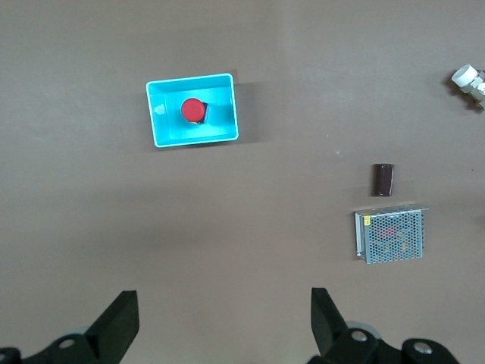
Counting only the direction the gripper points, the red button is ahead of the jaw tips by 33.2cm.
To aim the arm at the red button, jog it 7.5cm left and 16.3cm up.
